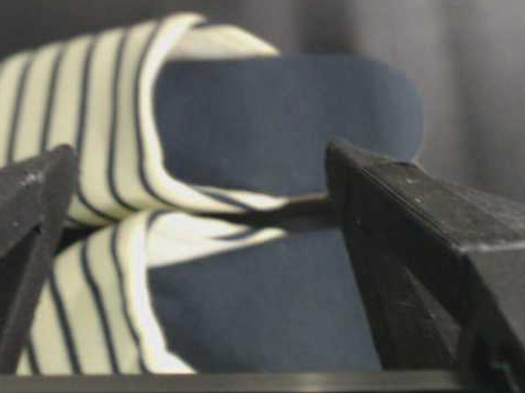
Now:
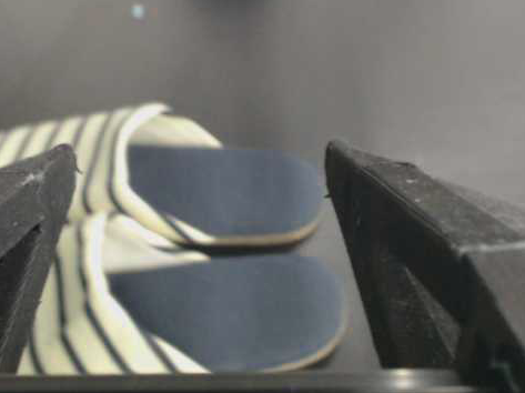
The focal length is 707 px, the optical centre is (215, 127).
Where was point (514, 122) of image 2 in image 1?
out of view
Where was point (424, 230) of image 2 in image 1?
on the gripper
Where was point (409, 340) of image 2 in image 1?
on the gripper
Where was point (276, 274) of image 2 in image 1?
hidden
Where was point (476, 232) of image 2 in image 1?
on the gripper
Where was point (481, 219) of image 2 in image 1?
on the gripper
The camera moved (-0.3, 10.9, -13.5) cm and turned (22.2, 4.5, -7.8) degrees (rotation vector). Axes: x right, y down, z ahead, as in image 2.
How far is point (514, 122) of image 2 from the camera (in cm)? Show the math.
Match in image 1: out of view, so can't triangulate
Estimated depth ≈ 53.5 cm
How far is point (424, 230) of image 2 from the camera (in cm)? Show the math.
Match in image 1: it moves with the camera, so can't triangulate
Estimated depth ≈ 9.9 cm
